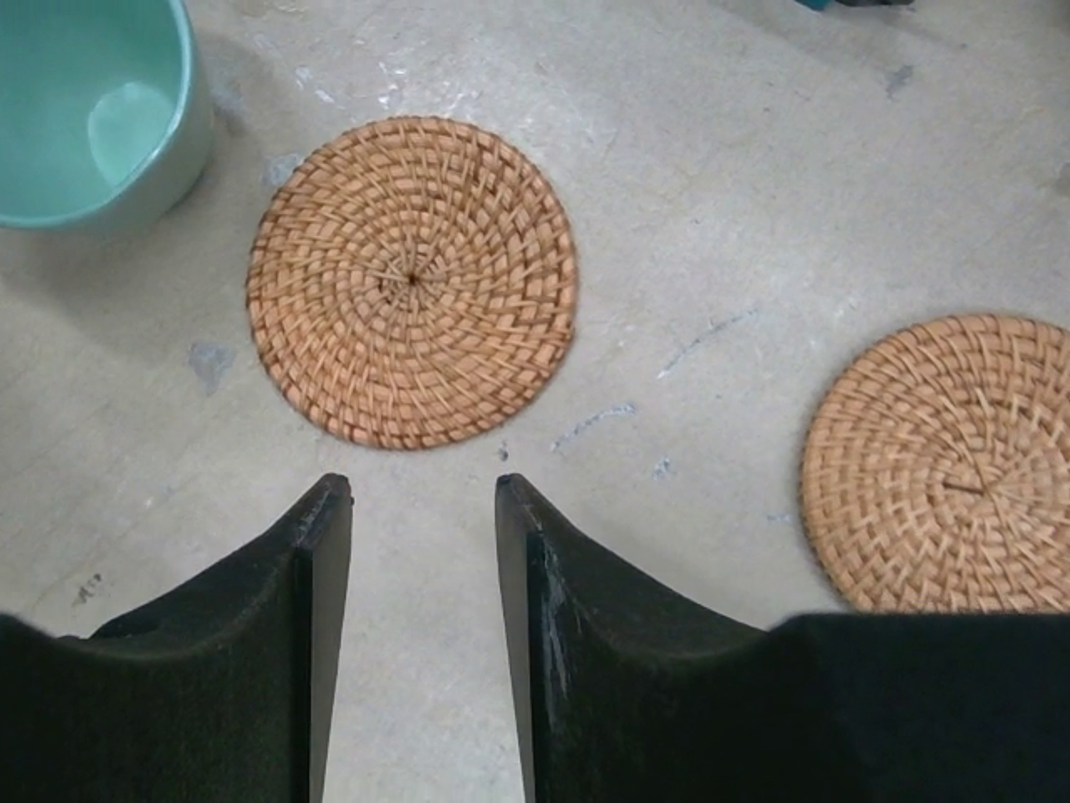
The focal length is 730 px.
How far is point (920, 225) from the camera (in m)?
0.214
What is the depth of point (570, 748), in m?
0.071
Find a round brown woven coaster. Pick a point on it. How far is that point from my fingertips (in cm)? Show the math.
Where the fingertips would meet: pixel (422, 488), depth ~ 15.0 cm
Round brown woven coaster: pixel (413, 280), depth ~ 23.2 cm
Forward = object depth - fingertip depth = 23.2 - 15.0 = 8.2 cm
Right of the fingertips ~ -0.4 cm
Down from the fingertips ~ -5.8 cm
Straight-line distance = sqrt(forward**2 + right**2 + down**2) = sqrt(8.2**2 + (-0.4)**2 + (-5.8)**2) = 10.1 cm
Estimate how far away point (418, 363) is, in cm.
22.9
